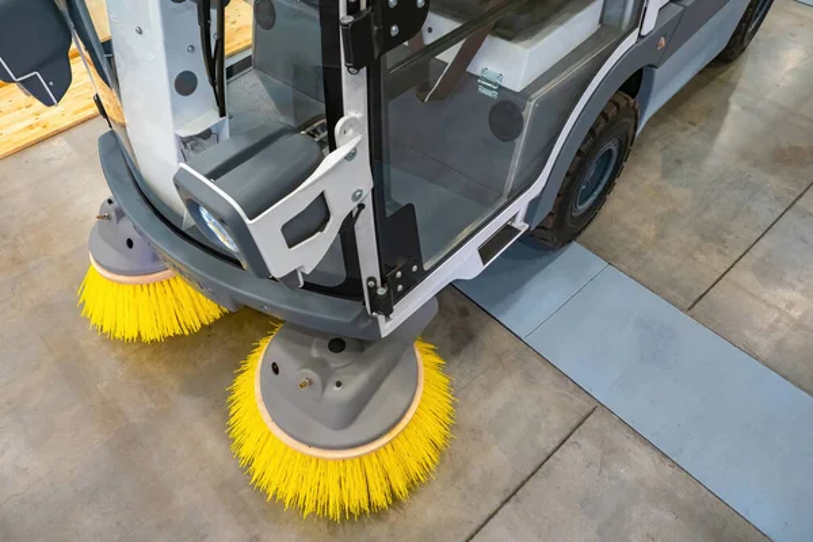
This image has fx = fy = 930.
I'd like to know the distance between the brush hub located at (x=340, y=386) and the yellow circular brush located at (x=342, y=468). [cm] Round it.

26 centimeters.

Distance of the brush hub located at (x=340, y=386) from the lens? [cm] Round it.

290 centimeters.

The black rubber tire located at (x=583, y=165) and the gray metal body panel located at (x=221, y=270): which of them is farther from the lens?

The black rubber tire.

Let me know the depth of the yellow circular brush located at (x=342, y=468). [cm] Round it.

293 centimeters.

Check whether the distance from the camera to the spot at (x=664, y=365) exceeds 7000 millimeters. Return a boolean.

False

